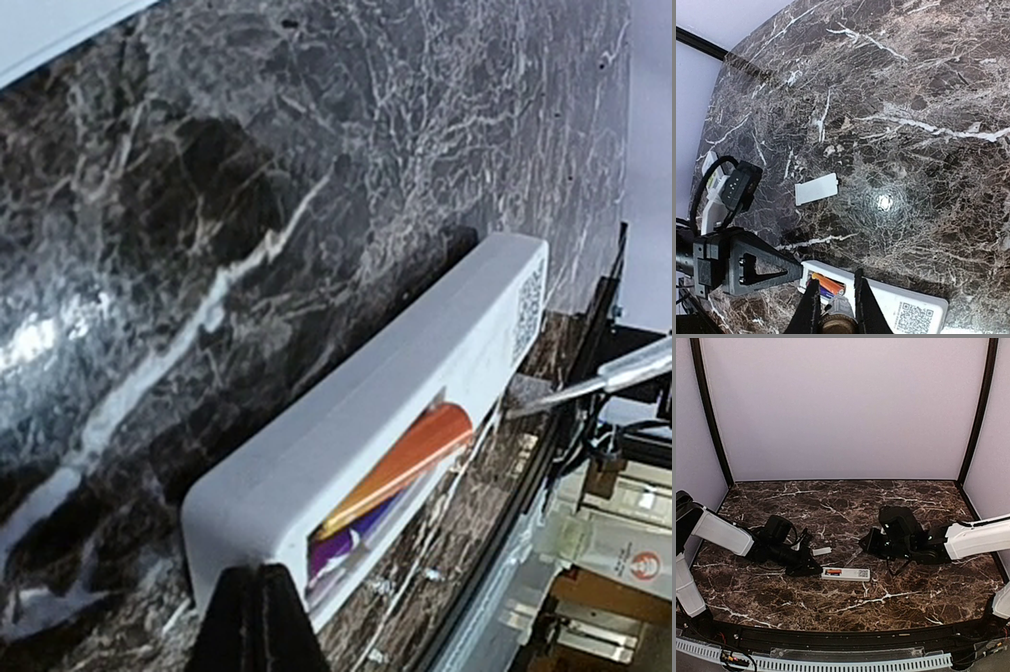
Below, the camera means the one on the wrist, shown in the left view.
gap fingertips the batteries @ (401, 469) (cm) = 3.6
